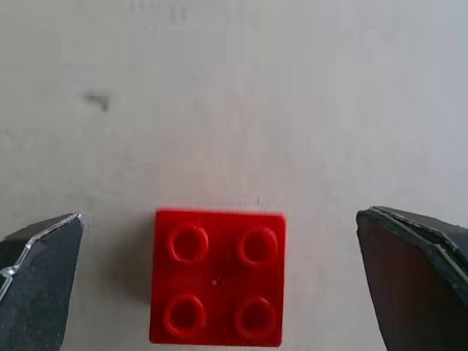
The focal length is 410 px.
(1) How wide must the gripper open to fit around the red cube (inches)?
Solution: 1.2 inches
